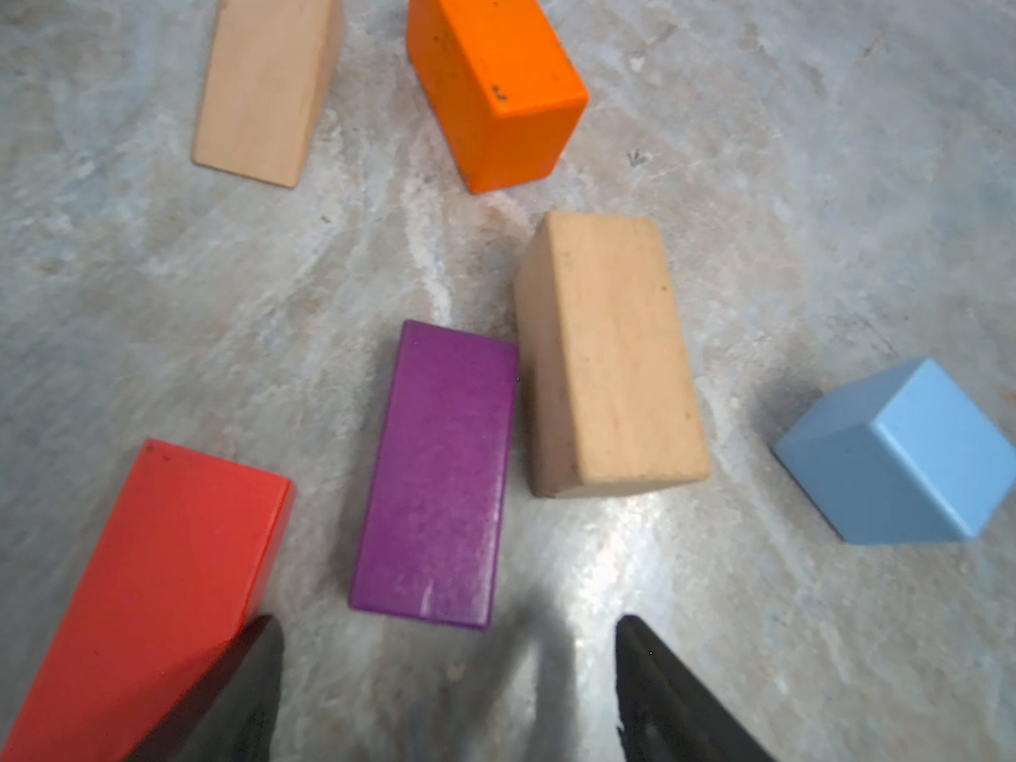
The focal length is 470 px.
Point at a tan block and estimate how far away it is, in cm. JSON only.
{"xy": [612, 358], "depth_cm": 10.0}
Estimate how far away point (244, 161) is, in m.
0.131
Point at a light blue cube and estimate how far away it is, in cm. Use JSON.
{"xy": [904, 454], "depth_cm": 10.6}
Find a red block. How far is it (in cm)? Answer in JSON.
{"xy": [151, 593], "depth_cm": 8.4}
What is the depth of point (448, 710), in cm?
9.9
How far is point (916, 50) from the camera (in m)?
0.209
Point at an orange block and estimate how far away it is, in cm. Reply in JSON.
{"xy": [492, 66], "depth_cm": 12.1}
